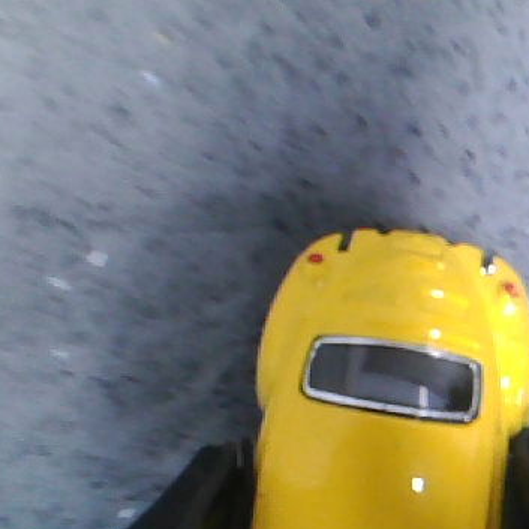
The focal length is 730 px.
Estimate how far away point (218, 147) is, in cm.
14.8
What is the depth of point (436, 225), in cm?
14.6
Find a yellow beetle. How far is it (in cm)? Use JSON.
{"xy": [399, 364], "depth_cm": 10.7}
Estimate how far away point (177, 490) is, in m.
0.10
